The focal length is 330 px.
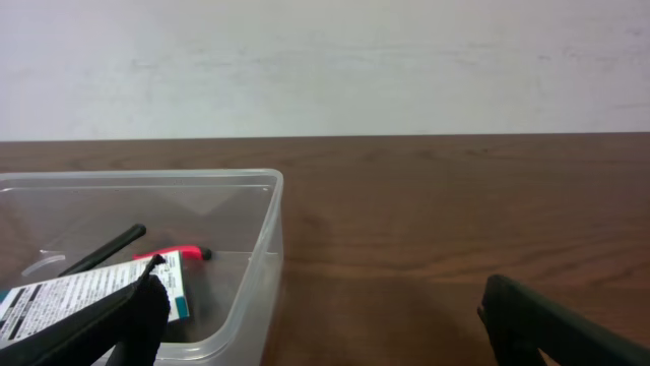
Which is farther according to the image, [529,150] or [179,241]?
[529,150]

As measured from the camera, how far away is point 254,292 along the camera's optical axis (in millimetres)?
198

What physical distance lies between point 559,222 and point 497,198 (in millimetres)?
71

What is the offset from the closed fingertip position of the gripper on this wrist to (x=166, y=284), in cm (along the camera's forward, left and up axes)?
(17.4, 12.8, -4.9)

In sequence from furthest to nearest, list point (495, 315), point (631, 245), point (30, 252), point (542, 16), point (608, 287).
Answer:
point (542, 16) → point (30, 252) → point (631, 245) → point (608, 287) → point (495, 315)

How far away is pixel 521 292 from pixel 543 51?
1.880 feet

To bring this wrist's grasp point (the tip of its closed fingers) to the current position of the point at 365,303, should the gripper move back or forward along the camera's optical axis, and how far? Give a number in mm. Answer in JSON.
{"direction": "forward", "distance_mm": 198}

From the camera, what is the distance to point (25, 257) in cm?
35.4

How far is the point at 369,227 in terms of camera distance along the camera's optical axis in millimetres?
386

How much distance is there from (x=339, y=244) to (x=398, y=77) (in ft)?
1.084

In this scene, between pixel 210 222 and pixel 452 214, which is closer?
pixel 210 222

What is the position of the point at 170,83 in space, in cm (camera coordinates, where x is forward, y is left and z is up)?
(60.6, 28.1, 18.1)

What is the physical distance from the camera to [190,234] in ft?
1.169

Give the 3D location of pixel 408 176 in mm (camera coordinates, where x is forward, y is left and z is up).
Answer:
(482, -127, 8)

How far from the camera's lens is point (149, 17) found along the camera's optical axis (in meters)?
0.551

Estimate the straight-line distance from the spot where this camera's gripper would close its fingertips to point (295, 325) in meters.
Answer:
0.203

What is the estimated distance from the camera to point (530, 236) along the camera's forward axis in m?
0.356

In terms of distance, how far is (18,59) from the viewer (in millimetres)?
620

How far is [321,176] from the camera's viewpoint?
0.496 m

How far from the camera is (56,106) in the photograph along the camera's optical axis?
0.662 meters

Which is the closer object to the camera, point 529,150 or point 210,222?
point 210,222

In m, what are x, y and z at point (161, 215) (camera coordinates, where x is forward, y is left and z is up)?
(0.347, 0.169, -0.035)

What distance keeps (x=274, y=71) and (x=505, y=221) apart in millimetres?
424

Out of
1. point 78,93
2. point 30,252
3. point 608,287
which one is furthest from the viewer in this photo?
point 78,93

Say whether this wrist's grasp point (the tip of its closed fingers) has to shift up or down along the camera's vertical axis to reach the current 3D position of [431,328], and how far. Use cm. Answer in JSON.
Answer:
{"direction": "down", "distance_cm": 8.5}

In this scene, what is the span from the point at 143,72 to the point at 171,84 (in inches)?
2.09

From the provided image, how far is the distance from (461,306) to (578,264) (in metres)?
0.135
